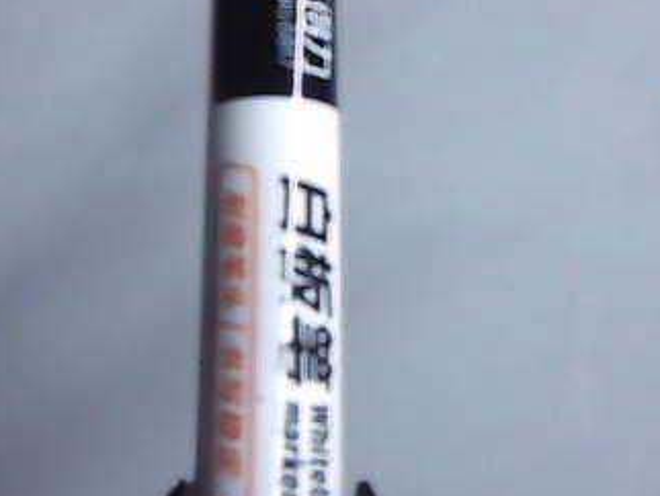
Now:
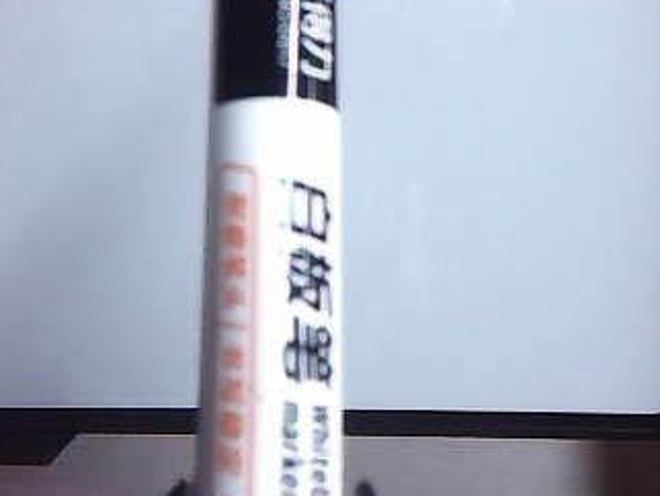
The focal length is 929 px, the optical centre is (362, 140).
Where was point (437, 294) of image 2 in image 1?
out of view
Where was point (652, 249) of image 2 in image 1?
out of view
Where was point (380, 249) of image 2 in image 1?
out of view
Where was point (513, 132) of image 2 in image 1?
out of view
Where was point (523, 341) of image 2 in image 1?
out of view
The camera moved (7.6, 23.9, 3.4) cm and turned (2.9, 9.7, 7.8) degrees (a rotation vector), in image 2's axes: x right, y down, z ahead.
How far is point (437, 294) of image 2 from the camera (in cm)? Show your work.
Same point in image 1: out of view, so can't triangulate
Depth ≈ 44.3 cm
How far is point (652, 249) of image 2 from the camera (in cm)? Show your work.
Same point in image 1: out of view, so can't triangulate
Depth ≈ 42.4 cm
